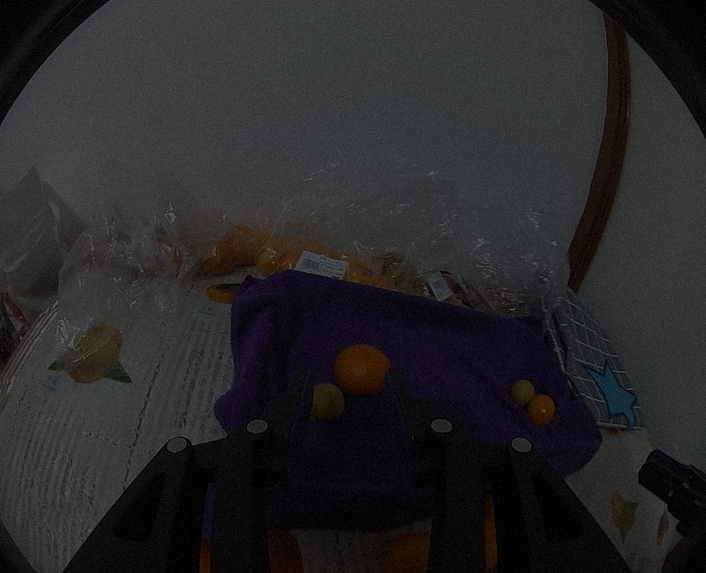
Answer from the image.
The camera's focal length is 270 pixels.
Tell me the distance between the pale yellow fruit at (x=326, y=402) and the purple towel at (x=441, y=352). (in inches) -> About 6.1 in apart.
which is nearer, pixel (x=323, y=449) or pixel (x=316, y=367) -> Pixel (x=323, y=449) sits closer.
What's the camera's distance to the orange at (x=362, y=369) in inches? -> Roughly 7.5 in.
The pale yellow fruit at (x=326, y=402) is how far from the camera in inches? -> 6.6 in or so.
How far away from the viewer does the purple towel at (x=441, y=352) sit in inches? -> The purple towel at (x=441, y=352) sits about 10.8 in away.
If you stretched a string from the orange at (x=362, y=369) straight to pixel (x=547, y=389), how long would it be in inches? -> The distance is about 9.4 in.
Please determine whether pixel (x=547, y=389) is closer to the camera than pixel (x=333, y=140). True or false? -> true
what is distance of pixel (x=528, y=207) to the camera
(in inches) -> Pixel (x=528, y=207) sits about 17.8 in away.
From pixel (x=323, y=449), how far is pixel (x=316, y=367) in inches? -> Estimated: 2.9 in.
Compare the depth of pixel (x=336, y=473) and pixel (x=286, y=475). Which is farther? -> pixel (x=336, y=473)
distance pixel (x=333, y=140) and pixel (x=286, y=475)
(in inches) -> The distance is about 15.5 in.
